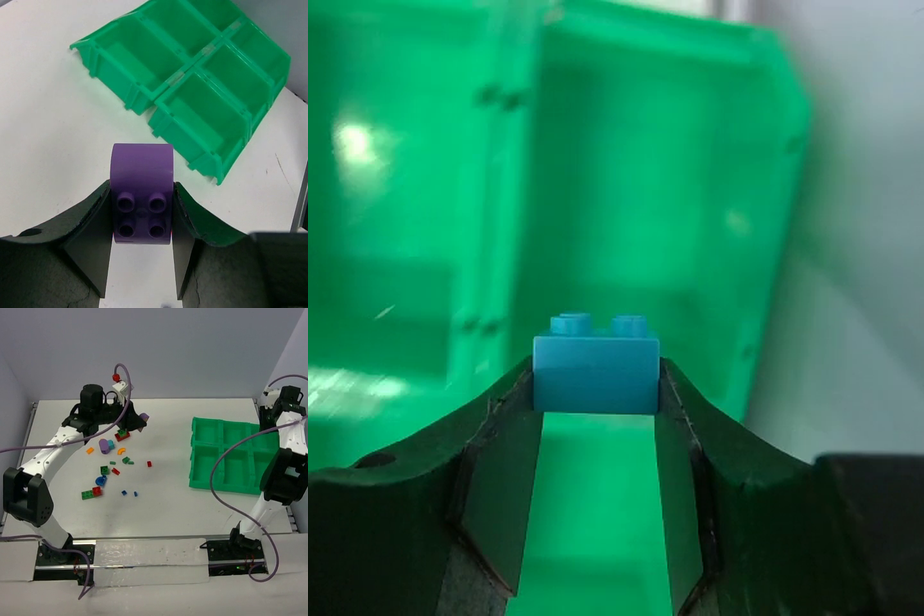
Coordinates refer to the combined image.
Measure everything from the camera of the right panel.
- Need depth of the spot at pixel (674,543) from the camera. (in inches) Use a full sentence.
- The range from the camera to the spot at pixel (674,543) is 3.7 in.
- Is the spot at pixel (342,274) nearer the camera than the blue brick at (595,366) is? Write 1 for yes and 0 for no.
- 0
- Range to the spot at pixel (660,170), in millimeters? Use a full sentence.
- Measured from the camera, the spot at pixel (660,170) is 275 mm away.
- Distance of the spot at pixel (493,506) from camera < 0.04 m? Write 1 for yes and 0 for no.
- 0
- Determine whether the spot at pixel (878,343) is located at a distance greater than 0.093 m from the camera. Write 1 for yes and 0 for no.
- 1
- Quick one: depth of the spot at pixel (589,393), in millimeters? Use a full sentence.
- The range from the camera to the spot at pixel (589,393) is 130 mm.
